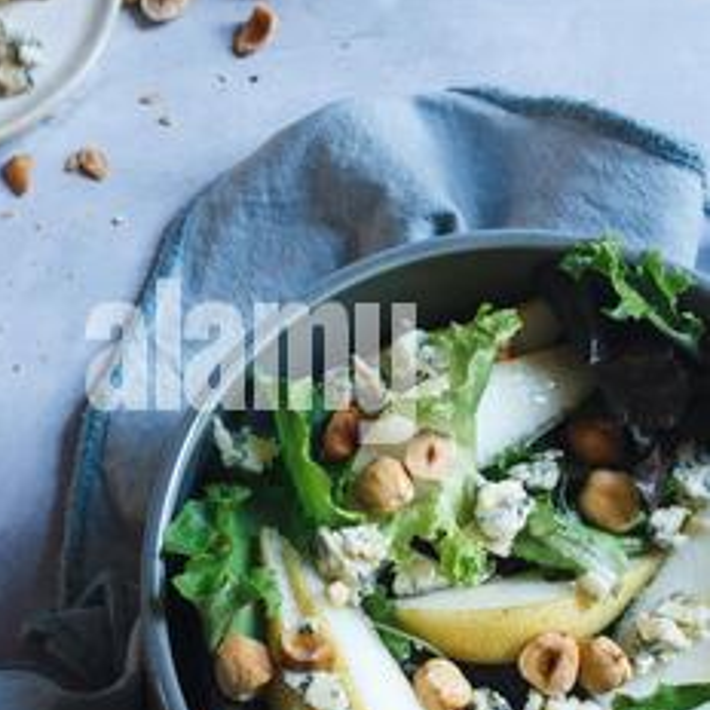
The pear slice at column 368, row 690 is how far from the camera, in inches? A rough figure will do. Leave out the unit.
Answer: 32
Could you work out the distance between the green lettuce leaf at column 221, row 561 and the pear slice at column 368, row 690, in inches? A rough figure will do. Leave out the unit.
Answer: 2
